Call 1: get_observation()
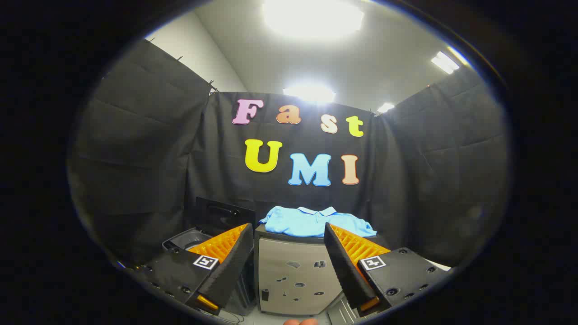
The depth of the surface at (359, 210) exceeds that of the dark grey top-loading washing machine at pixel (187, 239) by 663 millimetres.
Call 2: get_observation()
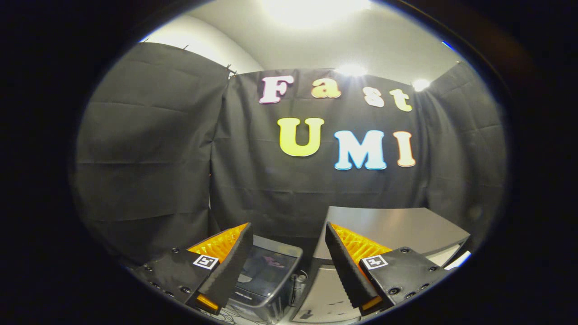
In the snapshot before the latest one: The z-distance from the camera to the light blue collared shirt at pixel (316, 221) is 485 millimetres.
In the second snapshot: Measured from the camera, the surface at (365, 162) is 829 millimetres away.
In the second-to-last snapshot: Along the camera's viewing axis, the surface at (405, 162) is 892 millimetres out.
